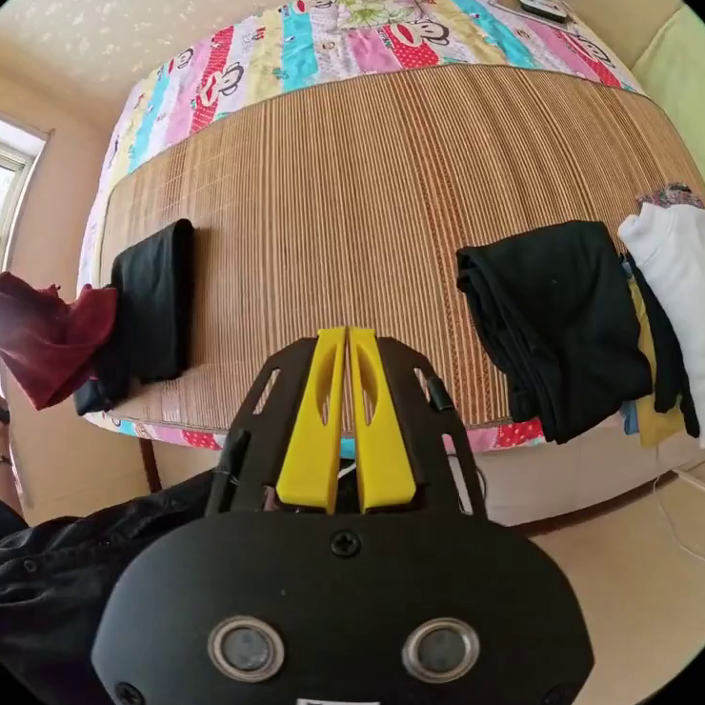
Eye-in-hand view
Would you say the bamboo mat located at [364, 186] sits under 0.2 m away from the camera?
no

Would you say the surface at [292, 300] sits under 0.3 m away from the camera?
no

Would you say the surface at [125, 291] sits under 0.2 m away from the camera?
no

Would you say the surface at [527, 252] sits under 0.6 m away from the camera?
yes

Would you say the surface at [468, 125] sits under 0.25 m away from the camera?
no

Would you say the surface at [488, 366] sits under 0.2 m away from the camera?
no

